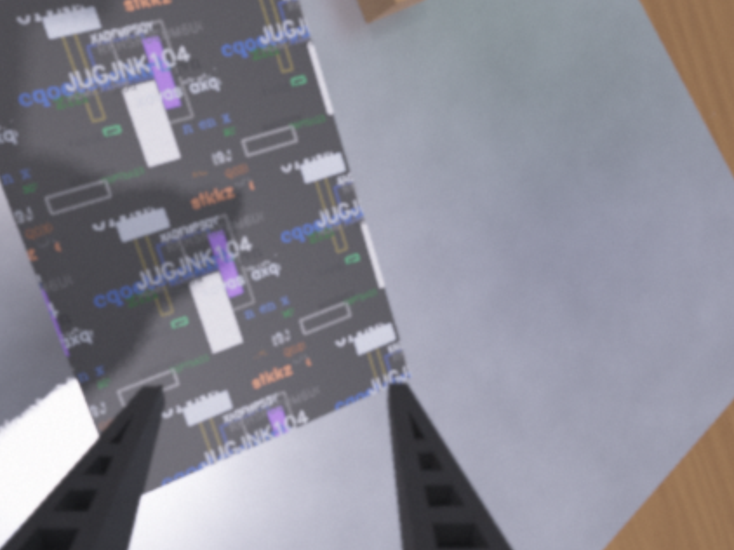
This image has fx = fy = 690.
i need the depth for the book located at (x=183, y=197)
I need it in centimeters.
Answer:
25.2
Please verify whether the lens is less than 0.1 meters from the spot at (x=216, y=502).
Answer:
no
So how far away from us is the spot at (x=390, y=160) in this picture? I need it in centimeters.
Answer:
29.7
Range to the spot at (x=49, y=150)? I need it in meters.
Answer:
0.232
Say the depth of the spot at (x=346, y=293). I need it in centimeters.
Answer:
28.0
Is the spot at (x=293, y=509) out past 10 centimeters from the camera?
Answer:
yes
